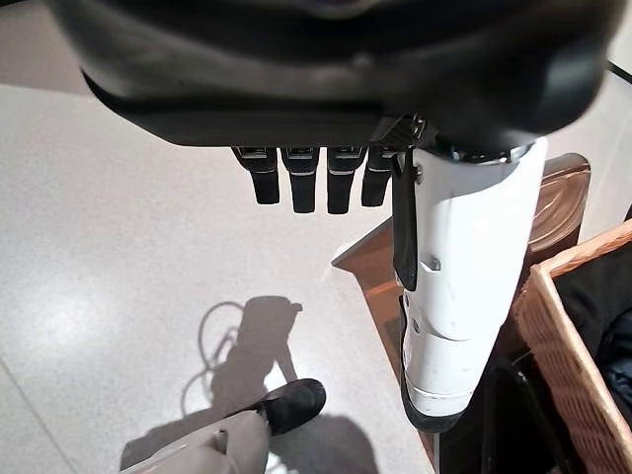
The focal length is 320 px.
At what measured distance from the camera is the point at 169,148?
64.6cm

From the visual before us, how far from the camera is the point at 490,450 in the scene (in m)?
0.39

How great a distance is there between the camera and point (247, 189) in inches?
25.54

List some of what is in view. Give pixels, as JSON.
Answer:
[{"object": "box", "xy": [562, 197]}]

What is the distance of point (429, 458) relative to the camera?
20.40 inches

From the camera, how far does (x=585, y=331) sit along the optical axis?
261mm

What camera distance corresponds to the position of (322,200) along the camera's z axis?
2.215ft
